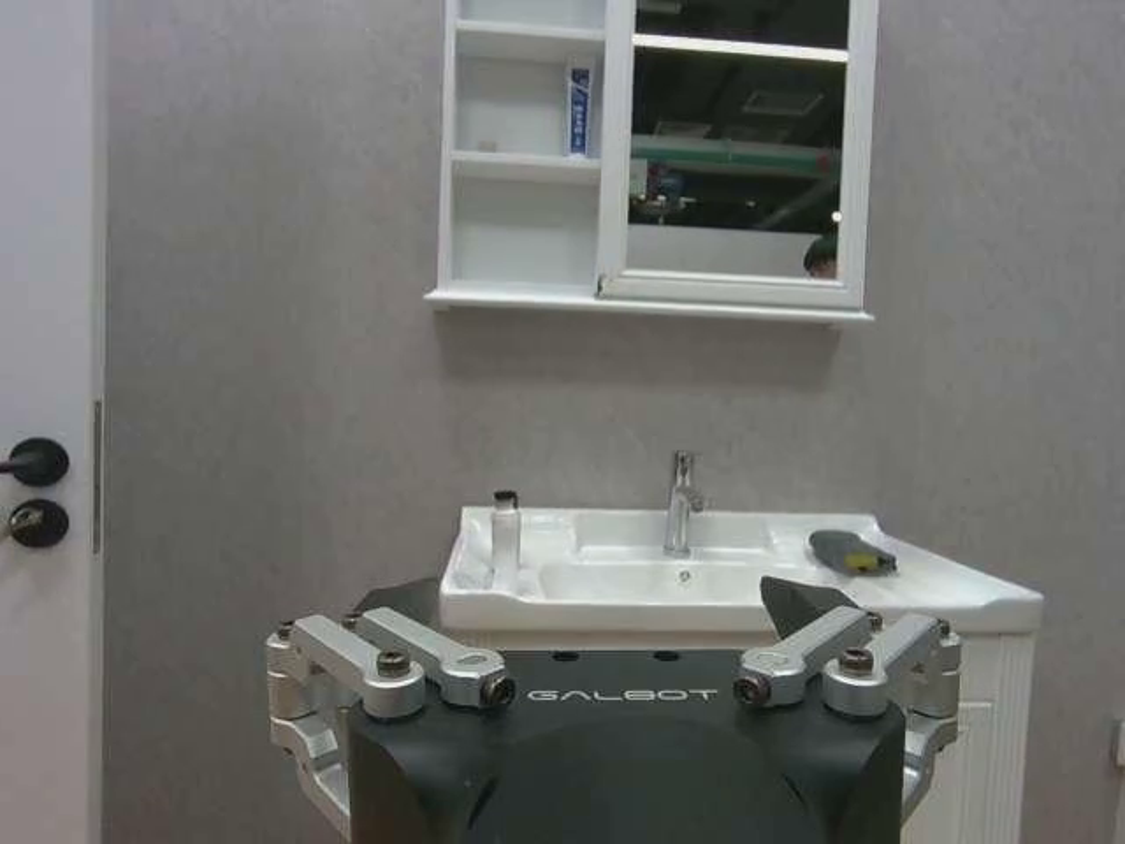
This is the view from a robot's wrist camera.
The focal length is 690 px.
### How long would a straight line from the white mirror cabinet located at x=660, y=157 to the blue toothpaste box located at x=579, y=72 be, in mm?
214 mm.

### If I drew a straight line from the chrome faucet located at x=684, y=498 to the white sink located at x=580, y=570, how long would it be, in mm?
231 mm.

